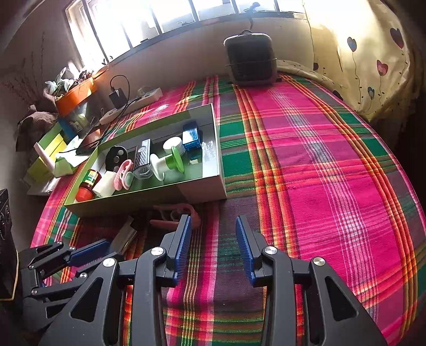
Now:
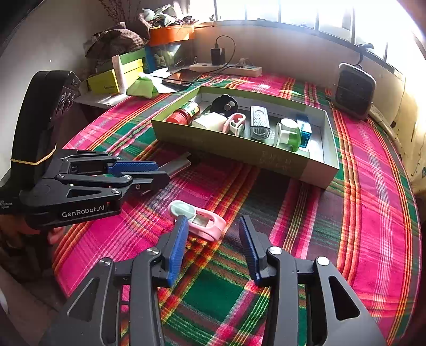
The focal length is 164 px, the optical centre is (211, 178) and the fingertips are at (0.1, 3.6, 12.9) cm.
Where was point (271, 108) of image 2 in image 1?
[158, 133]
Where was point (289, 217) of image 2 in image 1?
[186, 253]
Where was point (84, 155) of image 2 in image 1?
[43, 254]
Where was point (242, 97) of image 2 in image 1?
[133, 137]
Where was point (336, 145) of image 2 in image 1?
[238, 132]
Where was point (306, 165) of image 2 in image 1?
[180, 190]
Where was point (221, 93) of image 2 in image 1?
[111, 145]
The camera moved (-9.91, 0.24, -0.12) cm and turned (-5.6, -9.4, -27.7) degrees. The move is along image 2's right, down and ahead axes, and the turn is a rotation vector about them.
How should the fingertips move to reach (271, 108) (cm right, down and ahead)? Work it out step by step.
Match in image 1: (158, 133)
Lens distortion: too large to triangulate
Estimated depth ≈ 25.3 cm
Right of the camera ≈ 10.4 cm
Down from the camera ≈ -12.2 cm
Offset = (right, down, depth) - fingertips = (10.4, -12.2, 25.3) - (0.1, 3.6, 12.9) = (10.3, -15.8, 12.4) cm
Is that point where the fingertips would close? no
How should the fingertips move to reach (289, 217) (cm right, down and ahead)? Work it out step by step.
Match in image 1: (186, 253)
Lens distortion: too large to triangulate
Estimated depth ≈ 14.1 cm
Right of the camera ≈ 7.4 cm
Down from the camera ≈ 3.7 cm
Offset = (right, down, depth) - fingertips = (7.4, 3.7, 14.1) - (0.1, 3.6, 12.9) = (7.3, 0.1, 1.2) cm
Is that point where the fingertips would close? no
